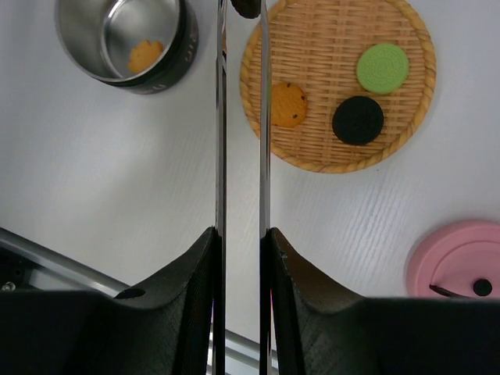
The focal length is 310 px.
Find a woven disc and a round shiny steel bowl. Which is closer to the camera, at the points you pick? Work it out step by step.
Woven disc: pixel (320, 37), depth ≈ 29.0 cm
Round shiny steel bowl: pixel (99, 31), depth ≈ 32.1 cm
Comparison: 29.0 < 32.1
Closer: woven disc
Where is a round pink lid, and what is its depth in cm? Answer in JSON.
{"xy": [457, 259], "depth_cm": 28.5}
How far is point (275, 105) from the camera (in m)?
0.29
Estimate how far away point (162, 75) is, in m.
0.29
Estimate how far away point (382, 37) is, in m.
0.28
